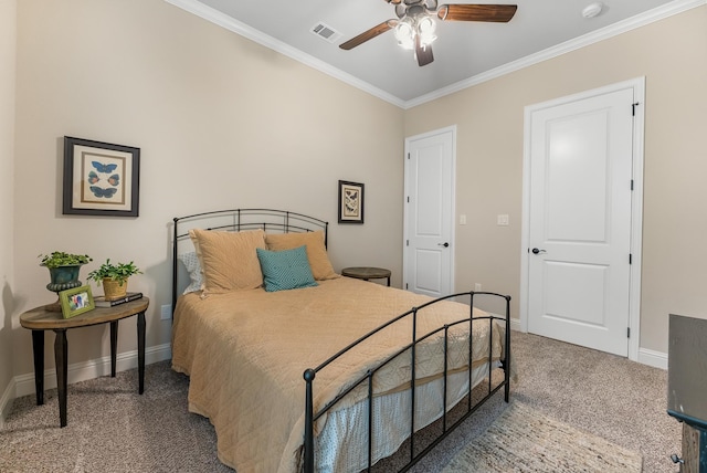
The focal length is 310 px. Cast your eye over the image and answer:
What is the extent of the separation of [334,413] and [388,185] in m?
3.46

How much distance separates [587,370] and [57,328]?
351cm

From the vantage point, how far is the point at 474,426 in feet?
5.64

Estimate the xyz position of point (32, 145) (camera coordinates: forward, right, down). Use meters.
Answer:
(1.93, -2.01, -0.57)

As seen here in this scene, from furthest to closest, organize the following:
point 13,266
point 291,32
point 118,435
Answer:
point 291,32, point 13,266, point 118,435

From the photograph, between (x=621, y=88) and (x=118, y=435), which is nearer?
(x=118, y=435)

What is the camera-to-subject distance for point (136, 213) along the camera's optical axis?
2.28 meters

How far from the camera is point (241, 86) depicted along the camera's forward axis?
2803 mm

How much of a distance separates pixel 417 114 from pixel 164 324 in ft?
12.5

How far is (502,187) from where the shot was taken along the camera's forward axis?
342 cm

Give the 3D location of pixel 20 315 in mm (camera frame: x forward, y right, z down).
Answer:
(1739, -1880, 446)

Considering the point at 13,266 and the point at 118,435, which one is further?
the point at 13,266

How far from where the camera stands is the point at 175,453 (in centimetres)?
148

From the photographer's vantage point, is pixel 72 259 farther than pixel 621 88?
No

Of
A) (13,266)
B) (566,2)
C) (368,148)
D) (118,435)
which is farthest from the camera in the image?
(368,148)

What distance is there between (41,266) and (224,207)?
1.23 metres

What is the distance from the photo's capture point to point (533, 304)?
3.19m

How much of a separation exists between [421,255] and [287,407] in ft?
11.1

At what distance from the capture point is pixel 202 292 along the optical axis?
2.19 meters

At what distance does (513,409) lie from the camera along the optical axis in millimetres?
1874

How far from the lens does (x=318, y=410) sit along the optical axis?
101 centimetres

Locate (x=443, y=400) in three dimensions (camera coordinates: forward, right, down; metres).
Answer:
(1.51, 0.44, 0.80)

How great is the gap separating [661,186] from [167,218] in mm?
3973
